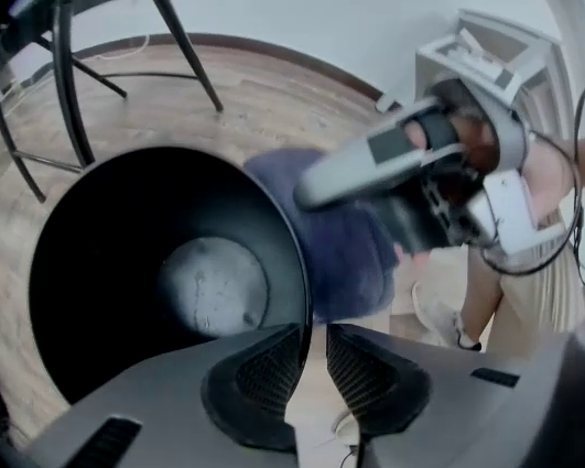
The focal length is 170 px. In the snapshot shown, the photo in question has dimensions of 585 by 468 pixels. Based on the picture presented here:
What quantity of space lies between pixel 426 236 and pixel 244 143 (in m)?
0.479

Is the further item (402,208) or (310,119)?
(310,119)

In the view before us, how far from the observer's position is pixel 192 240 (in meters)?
0.148

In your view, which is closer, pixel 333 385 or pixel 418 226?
pixel 418 226

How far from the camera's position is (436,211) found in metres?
0.097

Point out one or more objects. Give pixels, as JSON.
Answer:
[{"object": "black trash bin", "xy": [172, 282]}]

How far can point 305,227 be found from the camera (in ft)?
0.352

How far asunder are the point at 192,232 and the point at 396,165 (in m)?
0.166

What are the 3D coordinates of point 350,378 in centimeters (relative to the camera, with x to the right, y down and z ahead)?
(3.0, 7.9, 6.8)

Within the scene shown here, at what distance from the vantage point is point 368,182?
3.16 inches

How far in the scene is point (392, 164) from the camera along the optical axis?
7.1cm

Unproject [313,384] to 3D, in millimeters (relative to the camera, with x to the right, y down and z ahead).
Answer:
(36, 322, 273)

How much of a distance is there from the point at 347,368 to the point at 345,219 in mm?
88

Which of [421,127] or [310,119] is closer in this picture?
[421,127]

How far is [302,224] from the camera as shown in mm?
108

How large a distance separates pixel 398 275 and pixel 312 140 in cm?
50.7

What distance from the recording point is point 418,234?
10.8 centimetres

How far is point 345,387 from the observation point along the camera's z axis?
7.3 centimetres
